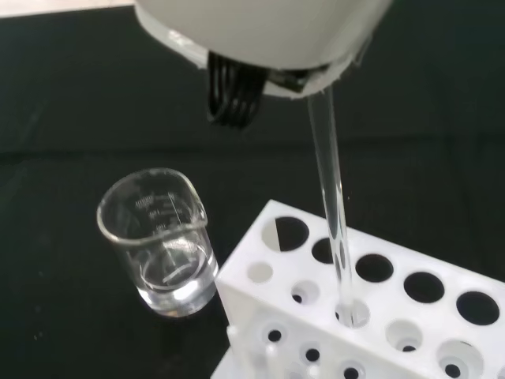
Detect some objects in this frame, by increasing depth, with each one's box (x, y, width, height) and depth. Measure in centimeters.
1. white test tube rack: [212, 201, 293, 178]; 25.7 cm
2. clear glass beaker: [97, 168, 122, 149]; 37.9 cm

